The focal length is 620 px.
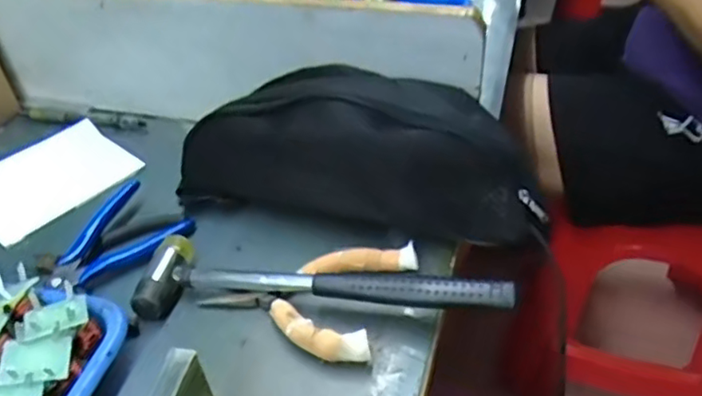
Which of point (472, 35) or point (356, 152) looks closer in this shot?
point (356, 152)

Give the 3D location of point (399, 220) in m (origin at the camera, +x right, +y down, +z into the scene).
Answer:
(0.034, 0.016, 0.441)

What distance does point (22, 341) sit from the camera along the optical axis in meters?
0.35

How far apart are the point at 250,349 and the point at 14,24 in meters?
0.42

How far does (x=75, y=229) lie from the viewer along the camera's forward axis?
49.0 cm

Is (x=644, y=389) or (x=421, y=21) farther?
(x=644, y=389)

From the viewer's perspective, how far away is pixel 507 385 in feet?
3.67

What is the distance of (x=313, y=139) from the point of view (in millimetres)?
435

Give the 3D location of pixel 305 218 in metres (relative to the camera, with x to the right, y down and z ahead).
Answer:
(-0.034, 0.015, 0.472)

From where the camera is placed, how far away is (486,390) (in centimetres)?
111.2

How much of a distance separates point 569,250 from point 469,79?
533mm

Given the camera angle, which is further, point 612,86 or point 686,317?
point 686,317

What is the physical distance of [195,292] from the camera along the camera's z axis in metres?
0.43

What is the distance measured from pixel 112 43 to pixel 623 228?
0.71 metres

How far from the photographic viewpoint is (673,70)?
0.77 m

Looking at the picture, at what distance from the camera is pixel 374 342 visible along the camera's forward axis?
1.304 ft

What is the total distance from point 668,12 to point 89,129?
64.2 cm

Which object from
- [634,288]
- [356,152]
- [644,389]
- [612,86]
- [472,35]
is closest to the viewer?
[356,152]

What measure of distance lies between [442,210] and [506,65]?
33.7cm

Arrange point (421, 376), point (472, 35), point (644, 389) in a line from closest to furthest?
point (421, 376) → point (472, 35) → point (644, 389)

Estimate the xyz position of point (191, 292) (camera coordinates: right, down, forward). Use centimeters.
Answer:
(-11.0, 6.6, 43.1)

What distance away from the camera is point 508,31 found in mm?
748

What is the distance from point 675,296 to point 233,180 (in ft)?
4.07
